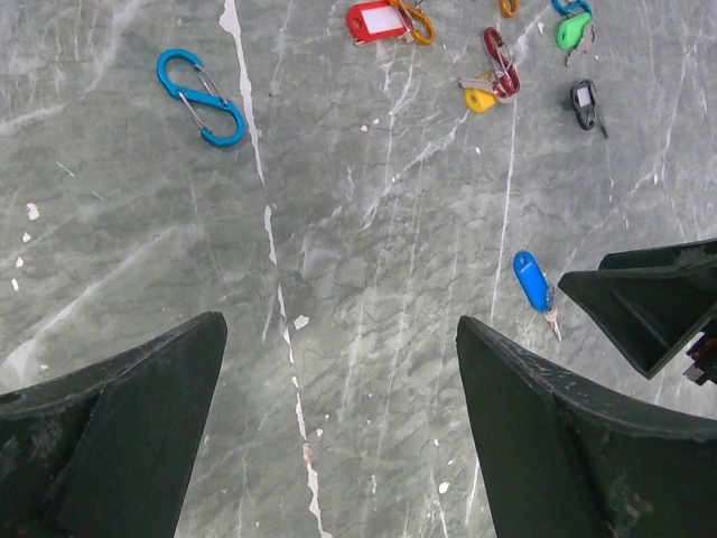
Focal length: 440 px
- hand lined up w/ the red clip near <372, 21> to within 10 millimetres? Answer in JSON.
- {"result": false}
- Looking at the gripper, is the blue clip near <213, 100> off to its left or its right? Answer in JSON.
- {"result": "left"}
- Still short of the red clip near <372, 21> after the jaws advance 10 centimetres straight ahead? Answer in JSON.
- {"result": true}
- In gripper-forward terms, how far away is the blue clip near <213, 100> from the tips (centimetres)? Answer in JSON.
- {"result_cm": 12.1}
